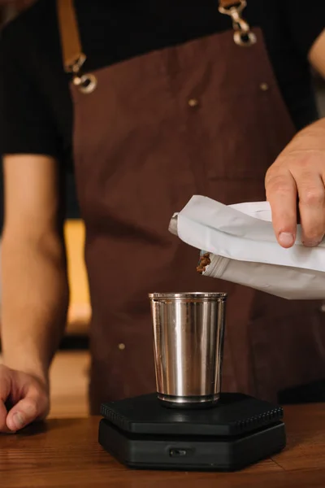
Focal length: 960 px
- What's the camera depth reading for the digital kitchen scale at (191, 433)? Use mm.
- That's 855mm.
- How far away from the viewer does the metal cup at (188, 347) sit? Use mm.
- It's roughly 902mm from the lens.
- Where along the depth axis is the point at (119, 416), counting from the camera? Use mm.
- 891mm or so.
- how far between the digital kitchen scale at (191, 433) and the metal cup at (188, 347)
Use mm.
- That's roughly 85mm.
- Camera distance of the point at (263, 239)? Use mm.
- The depth is 935mm.
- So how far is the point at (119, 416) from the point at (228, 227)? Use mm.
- Around 206mm, point to point.
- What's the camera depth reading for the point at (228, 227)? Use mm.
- That's 925mm.
